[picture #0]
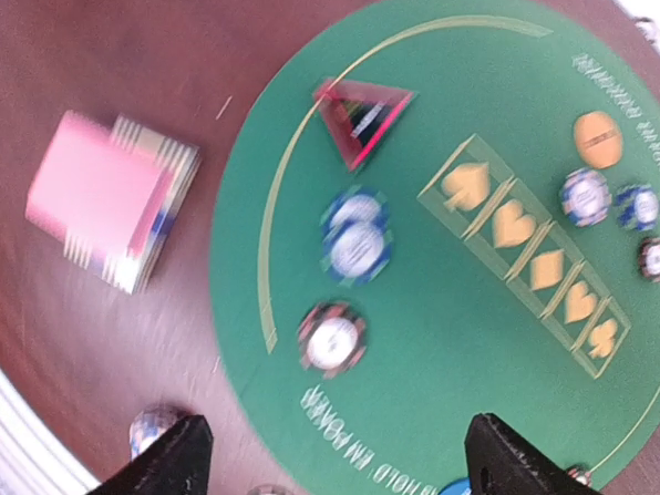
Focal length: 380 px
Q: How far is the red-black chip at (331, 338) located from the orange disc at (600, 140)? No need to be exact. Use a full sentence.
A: distance from the red-black chip at (331, 338) to the orange disc at (600, 140) is roughly 277 mm
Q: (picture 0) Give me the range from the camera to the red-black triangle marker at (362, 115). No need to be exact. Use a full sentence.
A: The z-distance from the camera to the red-black triangle marker at (362, 115) is 235 mm.
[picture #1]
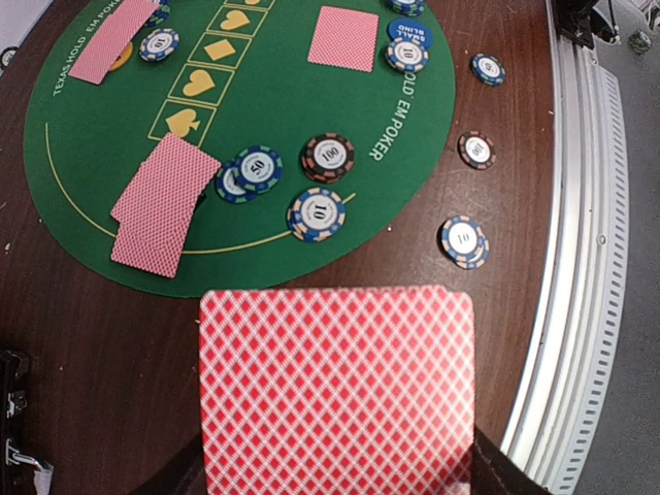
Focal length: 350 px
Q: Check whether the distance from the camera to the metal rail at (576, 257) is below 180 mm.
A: no
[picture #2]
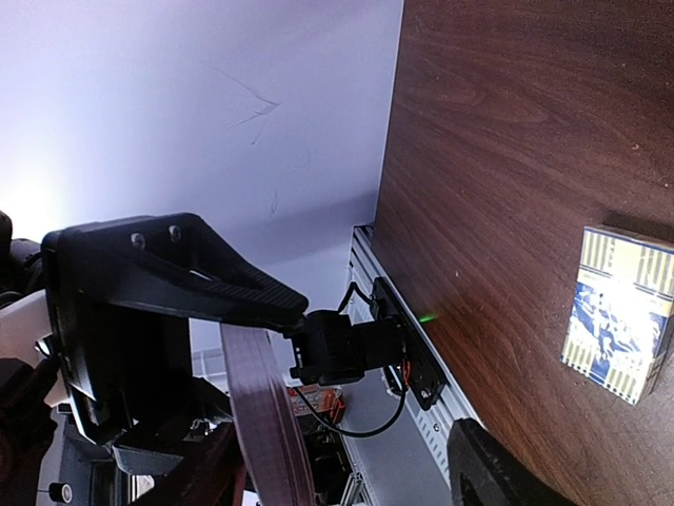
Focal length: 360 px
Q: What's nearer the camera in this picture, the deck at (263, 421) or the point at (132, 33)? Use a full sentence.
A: Of the deck at (263, 421) and the point at (132, 33), the lower depth value goes to the deck at (263, 421).
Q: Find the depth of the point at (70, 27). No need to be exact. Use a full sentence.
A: Relative to the camera, the point at (70, 27) sits at a depth of 301 mm.
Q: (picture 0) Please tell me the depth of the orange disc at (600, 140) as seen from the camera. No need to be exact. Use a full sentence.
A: Seen from the camera, the orange disc at (600, 140) lies at a depth of 257 mm.
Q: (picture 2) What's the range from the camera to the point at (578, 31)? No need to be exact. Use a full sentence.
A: The camera is separated from the point at (578, 31) by 167 mm.
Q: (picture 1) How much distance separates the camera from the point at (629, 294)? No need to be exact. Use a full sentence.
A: The estimated depth of the point at (629, 294) from the camera is 301 mm.
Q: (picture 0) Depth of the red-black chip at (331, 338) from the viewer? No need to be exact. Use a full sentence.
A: The distance from the camera to the red-black chip at (331, 338) is 228 mm.
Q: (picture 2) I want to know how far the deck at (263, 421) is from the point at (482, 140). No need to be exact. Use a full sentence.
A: distance from the deck at (263, 421) to the point at (482, 140) is roughly 285 mm
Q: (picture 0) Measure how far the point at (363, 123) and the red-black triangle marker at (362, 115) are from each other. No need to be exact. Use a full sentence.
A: The estimated distance from the red-black triangle marker at (362, 115) to the point at (363, 123) is 6 mm.
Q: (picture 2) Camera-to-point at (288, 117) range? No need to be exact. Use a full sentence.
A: The estimated depth of the point at (288, 117) from the camera is 472 mm.
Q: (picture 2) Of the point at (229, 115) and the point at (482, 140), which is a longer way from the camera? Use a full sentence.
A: Of the point at (229, 115) and the point at (482, 140), the one farther from the camera is the point at (229, 115).
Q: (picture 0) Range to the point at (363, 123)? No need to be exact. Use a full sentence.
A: From the look of it, the point at (363, 123) is 235 mm from the camera.
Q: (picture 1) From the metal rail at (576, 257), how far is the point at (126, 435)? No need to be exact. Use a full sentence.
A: A string stretched from the metal rail at (576, 257) to the point at (126, 435) would measure 464 mm.
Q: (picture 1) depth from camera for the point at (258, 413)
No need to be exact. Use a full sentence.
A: Seen from the camera, the point at (258, 413) lies at a depth of 68 mm.
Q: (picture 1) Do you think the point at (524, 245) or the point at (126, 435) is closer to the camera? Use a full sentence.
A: Between the point at (524, 245) and the point at (126, 435), the lens is nearest to the point at (126, 435).
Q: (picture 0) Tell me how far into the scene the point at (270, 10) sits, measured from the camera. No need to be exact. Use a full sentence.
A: From where the picture was taken, the point at (270, 10) is about 246 mm away.
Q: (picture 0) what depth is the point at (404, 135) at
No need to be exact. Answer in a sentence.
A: The camera's distance to the point at (404, 135) comes out to 247 mm.
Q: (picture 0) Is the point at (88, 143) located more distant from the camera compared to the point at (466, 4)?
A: no
